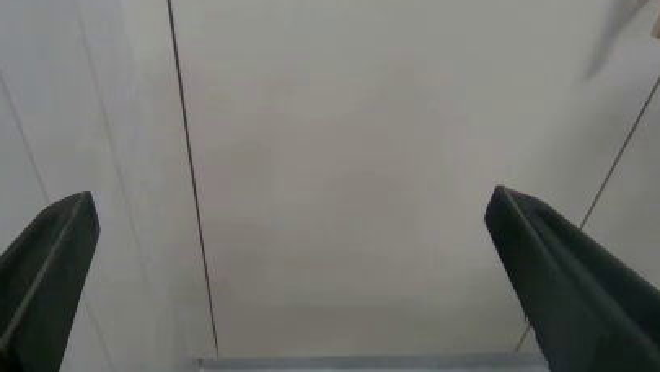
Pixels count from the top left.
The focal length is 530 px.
How much distance lies between the point at [634, 15] and the point at [507, 136], point to point (meters)?
0.131
Estimate depth: the point at [507, 136]. In meters, please.
0.530
What's the distance from my viewpoint to the point at [429, 366] (meters)?
0.810
Can you tell how far the point at [634, 15] is from the camera (meters)?
0.468
does the point at [284, 263] sit closer to the lens than the point at [316, 116] does
True or false?
false
I want to know how far the point at [431, 41] is from the camera. In meters, please.
0.458
How far from the camera would you say the point at [204, 142] is (meters)?
0.495
